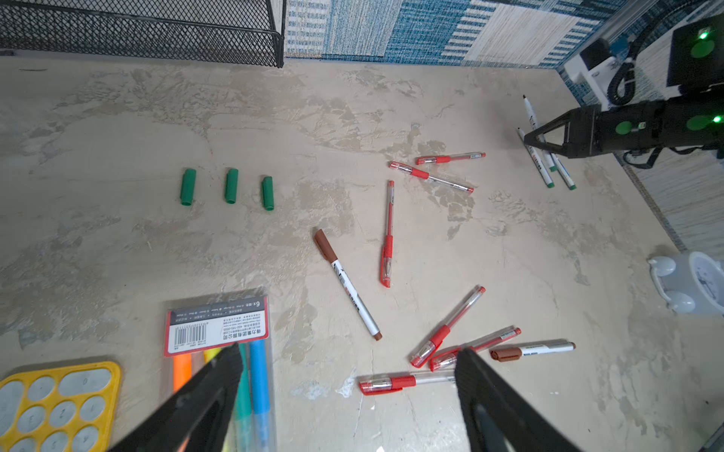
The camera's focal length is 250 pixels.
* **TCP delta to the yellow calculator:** Left 0.238 metres, then down 0.130 metres, then forward 0.057 metres
